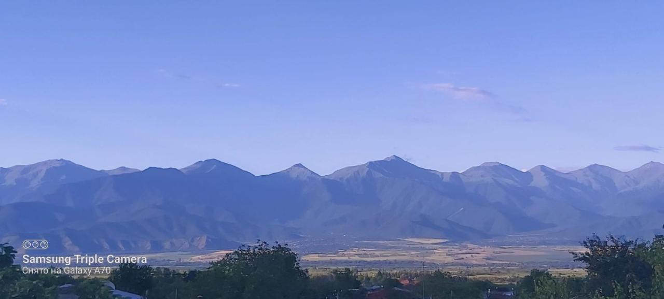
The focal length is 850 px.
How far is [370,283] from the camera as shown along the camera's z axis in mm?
76375

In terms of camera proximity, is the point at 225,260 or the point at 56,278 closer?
the point at 56,278

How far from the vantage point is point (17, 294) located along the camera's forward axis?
22.6 metres

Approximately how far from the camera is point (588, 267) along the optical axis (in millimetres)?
32281

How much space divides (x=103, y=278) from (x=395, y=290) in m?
21.1

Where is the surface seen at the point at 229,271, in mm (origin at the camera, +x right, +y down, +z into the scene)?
(-4544, 5403, 37344)

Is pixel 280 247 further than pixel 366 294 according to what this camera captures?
No

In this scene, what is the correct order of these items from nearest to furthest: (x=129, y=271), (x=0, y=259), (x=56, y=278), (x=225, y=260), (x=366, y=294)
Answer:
(x=0, y=259) < (x=56, y=278) < (x=225, y=260) < (x=129, y=271) < (x=366, y=294)

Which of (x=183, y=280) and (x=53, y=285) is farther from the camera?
(x=183, y=280)

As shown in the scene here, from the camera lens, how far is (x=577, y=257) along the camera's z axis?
34.2m

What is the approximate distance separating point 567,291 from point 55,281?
1883 centimetres

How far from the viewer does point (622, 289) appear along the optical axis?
1101 inches

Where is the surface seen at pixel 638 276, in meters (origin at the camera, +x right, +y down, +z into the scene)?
(11.00, 4.58, 30.38)

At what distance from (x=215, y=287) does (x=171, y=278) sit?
74.3ft

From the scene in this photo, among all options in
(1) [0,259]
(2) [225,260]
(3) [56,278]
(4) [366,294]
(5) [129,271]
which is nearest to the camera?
(1) [0,259]

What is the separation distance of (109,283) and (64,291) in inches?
199

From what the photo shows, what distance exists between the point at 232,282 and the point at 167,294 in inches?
561

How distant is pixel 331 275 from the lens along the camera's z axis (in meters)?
76.4

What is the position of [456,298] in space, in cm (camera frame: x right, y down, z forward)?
(874, 1051, 5953)

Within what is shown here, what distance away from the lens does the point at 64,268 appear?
255 feet

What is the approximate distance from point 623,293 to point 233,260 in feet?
70.5

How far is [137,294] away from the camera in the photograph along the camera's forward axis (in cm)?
4881

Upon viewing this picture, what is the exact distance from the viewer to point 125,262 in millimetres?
56781
